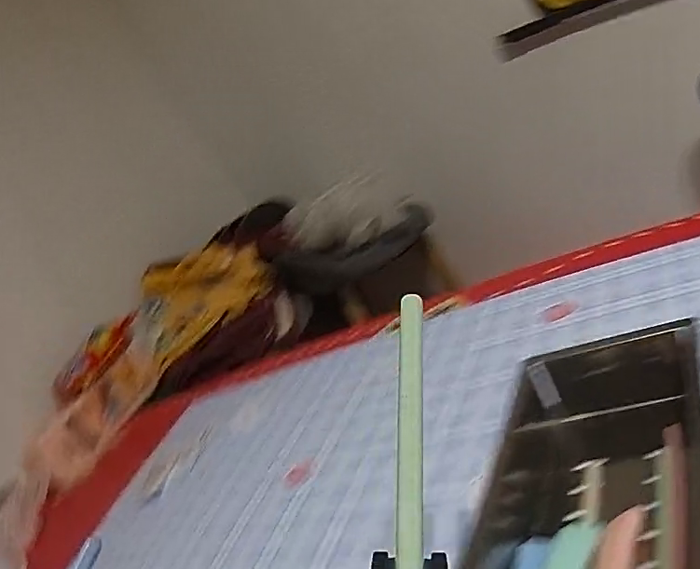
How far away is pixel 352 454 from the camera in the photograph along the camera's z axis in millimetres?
391

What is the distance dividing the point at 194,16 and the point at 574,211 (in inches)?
39.70

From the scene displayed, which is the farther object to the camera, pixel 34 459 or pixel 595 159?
pixel 595 159

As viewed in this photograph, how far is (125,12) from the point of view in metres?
1.338

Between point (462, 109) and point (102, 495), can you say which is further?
point (462, 109)

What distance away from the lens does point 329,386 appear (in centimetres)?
52.0

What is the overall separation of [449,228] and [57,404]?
89.4 centimetres

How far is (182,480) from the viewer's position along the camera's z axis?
53.0 cm

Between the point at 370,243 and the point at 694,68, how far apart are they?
73.8 centimetres

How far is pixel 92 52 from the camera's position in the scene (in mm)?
1250

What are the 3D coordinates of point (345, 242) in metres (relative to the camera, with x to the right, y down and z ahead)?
(-0.010, -0.083, 1.123)

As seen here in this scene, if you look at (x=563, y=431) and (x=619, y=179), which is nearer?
(x=563, y=431)

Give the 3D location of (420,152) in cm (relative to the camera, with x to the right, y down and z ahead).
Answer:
(14.9, -29.6, 124.3)

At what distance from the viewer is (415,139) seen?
123.4 cm

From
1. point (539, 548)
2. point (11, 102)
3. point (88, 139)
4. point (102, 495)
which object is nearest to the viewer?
point (539, 548)

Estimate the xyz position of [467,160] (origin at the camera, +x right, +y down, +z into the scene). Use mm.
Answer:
(245, -275, 1210)

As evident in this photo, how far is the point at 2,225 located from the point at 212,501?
794 millimetres

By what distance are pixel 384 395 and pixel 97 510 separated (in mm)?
410

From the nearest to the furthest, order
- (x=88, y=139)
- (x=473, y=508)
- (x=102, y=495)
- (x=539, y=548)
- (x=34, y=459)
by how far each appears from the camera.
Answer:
(x=539, y=548) < (x=473, y=508) < (x=102, y=495) < (x=34, y=459) < (x=88, y=139)

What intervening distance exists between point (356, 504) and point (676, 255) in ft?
0.956

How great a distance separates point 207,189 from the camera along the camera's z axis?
140.1 centimetres

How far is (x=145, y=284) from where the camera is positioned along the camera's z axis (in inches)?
44.54

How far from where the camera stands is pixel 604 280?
407 millimetres
